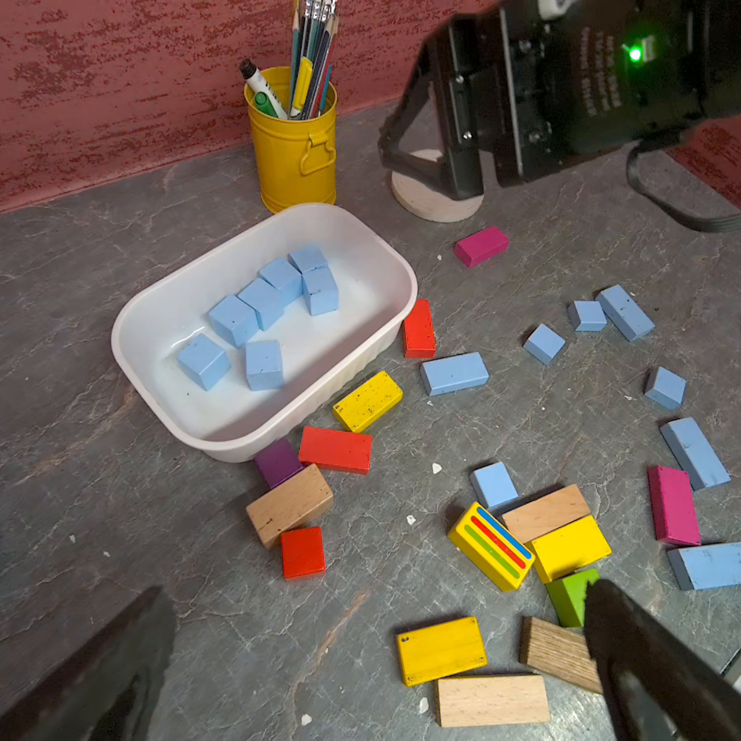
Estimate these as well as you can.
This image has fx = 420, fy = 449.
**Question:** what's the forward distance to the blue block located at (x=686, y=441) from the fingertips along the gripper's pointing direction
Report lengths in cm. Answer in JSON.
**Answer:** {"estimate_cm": 25.5}

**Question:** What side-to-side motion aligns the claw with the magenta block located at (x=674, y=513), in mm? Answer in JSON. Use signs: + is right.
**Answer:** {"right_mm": 252}

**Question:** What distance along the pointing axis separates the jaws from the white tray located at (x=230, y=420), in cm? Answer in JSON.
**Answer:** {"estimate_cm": 24.6}

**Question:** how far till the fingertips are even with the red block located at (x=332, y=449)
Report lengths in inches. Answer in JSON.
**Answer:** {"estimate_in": 8.8}

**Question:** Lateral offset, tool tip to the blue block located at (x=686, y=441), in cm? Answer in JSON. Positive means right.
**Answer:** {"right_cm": 28.8}

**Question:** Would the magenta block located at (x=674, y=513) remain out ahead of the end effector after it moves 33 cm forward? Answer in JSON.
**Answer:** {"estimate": false}

